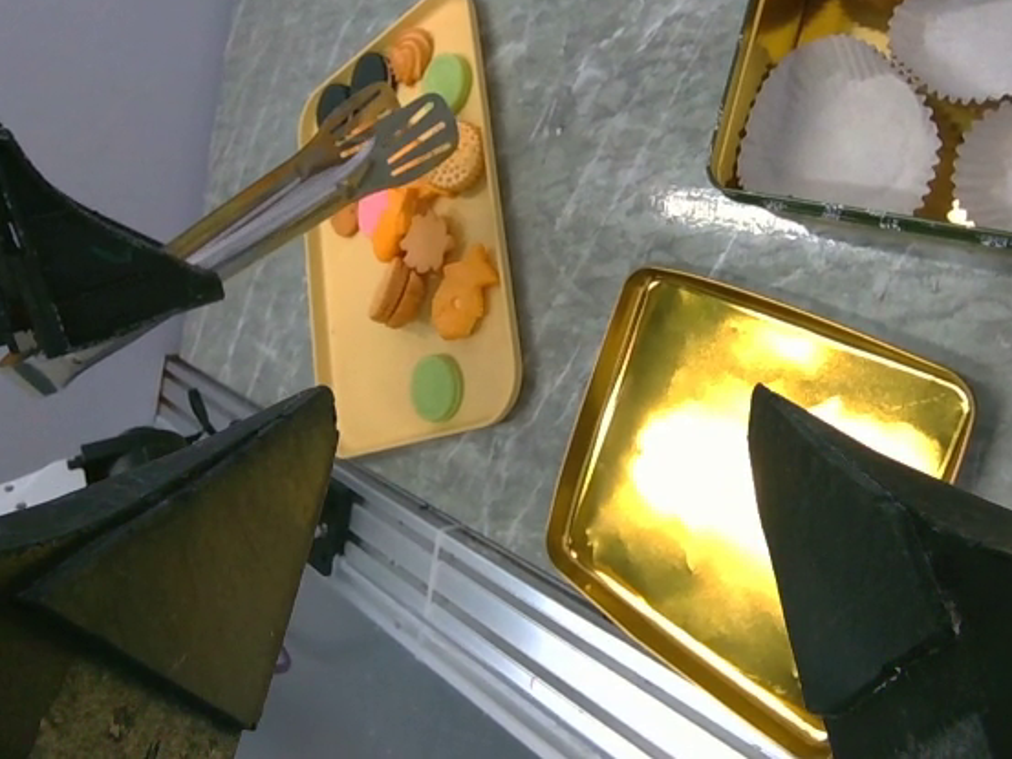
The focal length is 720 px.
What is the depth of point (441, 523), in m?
0.481
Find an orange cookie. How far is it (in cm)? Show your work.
Pixel: (458, 306)
Edges: (444, 336), (483, 248)
Size in pixels = sqrt((483 - 444)^2 + (336 - 248)^2) = 96 px
True size: about 6.2 cm
Distance from the camera = focal length * true size / size in pixels = 720 * 6.2 / 96 = 46.5 cm
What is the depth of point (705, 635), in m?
0.343
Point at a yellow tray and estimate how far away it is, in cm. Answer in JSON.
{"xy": [656, 534], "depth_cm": 36.6}
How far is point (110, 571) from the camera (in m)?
0.076
